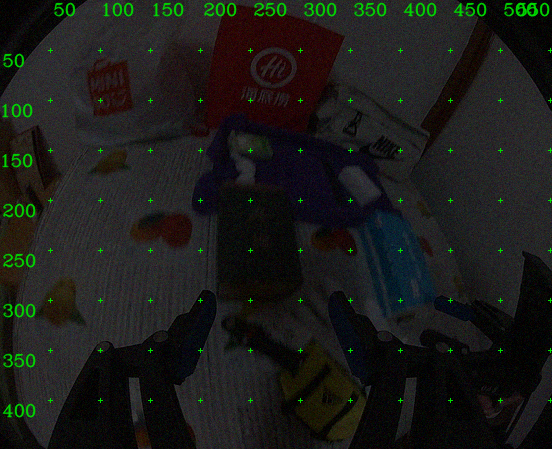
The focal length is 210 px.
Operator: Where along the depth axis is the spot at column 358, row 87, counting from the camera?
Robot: 0.349 metres
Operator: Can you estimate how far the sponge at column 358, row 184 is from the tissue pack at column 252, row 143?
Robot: 0.210 metres
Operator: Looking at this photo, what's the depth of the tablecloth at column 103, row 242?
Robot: 0.205 metres
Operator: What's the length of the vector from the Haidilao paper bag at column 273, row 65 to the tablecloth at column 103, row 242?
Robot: 0.394 metres
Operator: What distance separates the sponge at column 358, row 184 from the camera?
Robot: 0.370 metres
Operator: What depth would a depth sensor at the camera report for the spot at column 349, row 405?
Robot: 0.152 metres
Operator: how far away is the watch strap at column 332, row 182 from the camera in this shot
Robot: 0.391 metres
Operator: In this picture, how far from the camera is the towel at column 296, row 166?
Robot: 0.384 metres
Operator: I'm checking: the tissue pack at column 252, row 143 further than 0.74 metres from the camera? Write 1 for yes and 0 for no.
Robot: 0
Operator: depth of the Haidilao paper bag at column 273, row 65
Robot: 0.290 metres
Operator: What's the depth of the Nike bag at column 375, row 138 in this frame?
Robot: 0.413 metres
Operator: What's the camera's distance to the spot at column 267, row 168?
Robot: 0.352 metres
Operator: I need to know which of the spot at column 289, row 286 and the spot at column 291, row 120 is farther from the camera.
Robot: The spot at column 291, row 120
